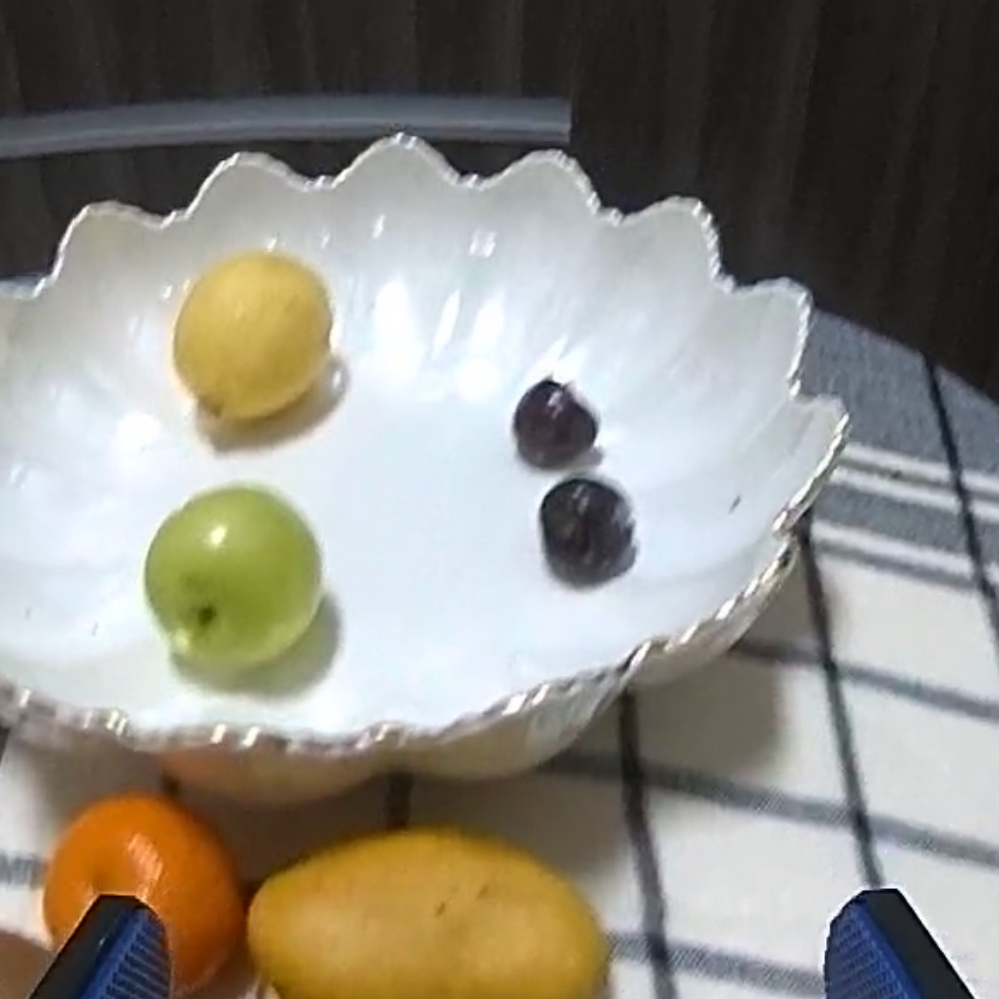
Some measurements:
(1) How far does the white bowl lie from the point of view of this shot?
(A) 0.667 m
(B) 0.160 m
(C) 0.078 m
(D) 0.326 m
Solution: D
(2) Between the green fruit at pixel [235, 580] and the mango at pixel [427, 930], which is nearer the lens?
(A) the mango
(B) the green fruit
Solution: A
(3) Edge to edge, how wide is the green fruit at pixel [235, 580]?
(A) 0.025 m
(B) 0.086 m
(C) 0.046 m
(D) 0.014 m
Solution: C
